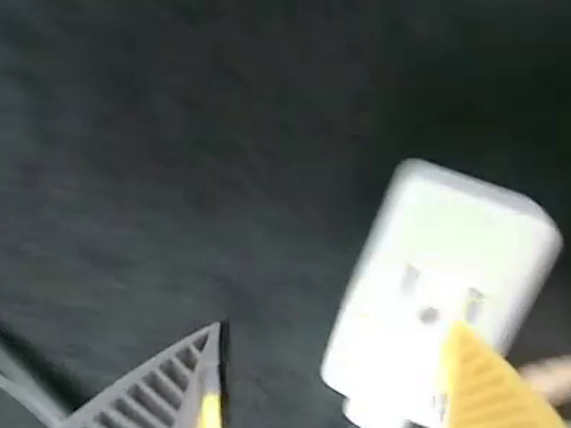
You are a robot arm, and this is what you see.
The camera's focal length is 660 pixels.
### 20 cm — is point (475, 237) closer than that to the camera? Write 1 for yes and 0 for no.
1

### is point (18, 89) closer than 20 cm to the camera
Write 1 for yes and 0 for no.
1

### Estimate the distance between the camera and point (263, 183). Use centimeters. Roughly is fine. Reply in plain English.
About 14 cm.

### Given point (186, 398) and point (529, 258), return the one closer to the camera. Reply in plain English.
That's point (186, 398).

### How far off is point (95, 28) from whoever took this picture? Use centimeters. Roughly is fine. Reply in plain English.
That's 14 cm.

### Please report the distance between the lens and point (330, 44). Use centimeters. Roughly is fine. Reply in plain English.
13 cm from the camera.

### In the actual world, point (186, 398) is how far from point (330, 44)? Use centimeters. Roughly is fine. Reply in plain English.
That's roughly 7 cm.

